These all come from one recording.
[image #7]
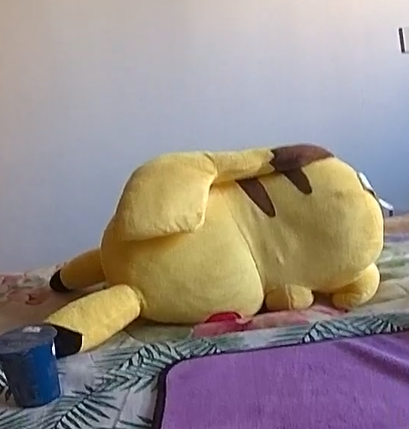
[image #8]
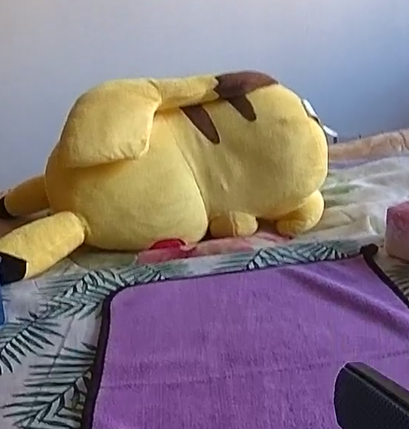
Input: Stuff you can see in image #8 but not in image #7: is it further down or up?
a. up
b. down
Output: b
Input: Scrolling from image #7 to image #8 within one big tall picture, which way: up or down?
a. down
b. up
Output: a
